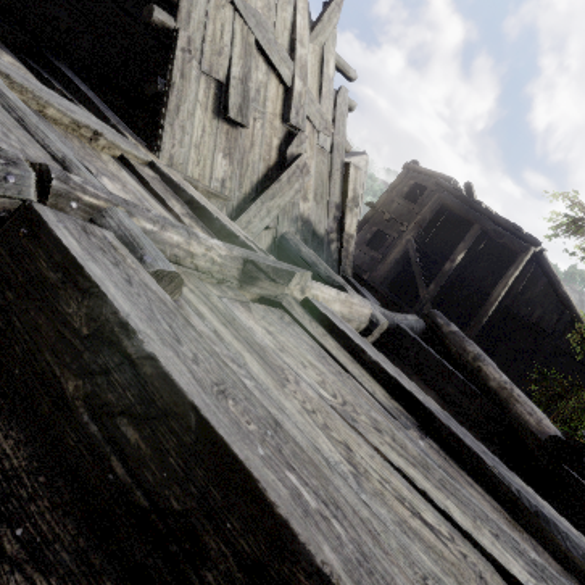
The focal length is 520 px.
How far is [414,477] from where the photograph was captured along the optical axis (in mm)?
2407

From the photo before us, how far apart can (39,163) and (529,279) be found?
2351cm

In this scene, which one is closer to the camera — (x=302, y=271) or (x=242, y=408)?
(x=242, y=408)

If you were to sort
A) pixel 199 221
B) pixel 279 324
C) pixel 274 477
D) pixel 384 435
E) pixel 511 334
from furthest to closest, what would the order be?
1. pixel 511 334
2. pixel 199 221
3. pixel 279 324
4. pixel 384 435
5. pixel 274 477

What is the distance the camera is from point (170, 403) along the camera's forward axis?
1.46 meters

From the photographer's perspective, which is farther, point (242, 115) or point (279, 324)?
point (242, 115)

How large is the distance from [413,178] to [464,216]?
312 centimetres

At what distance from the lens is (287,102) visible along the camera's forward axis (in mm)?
7046

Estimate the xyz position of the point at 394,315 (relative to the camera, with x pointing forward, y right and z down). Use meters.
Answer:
(7.75, 1.54, 0.31)

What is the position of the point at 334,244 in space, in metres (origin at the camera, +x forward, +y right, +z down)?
(7.97, 0.67, -0.78)

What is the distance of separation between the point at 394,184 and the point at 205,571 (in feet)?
77.1

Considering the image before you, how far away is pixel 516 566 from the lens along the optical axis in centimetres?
225

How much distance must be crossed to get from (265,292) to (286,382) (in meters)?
1.36

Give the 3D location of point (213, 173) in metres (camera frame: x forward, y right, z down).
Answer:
(5.92, -0.90, -1.40)

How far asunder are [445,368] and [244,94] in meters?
4.64

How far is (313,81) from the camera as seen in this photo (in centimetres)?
757

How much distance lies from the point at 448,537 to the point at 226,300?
4.98 feet

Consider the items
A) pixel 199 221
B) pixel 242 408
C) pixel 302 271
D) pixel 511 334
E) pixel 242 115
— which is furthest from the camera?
pixel 511 334

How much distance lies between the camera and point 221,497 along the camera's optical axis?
1382 mm

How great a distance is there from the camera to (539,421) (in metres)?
6.52

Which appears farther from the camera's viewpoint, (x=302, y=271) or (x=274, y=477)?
(x=302, y=271)

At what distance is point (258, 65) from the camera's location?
21.5 feet
